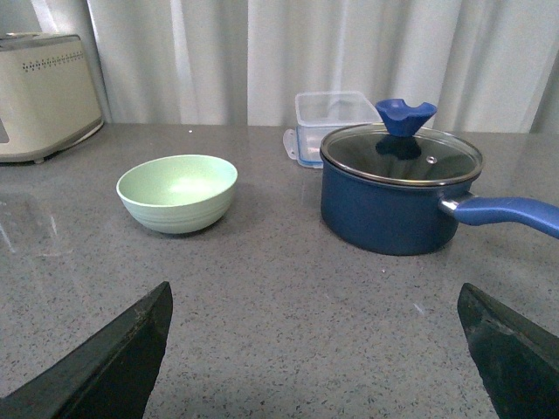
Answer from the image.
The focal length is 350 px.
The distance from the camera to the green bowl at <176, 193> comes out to 445 millimeters.
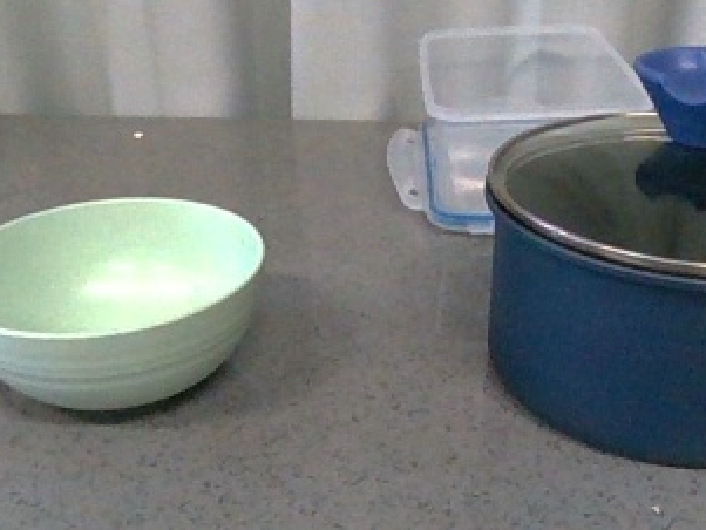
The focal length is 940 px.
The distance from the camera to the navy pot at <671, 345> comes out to 318 millimeters.
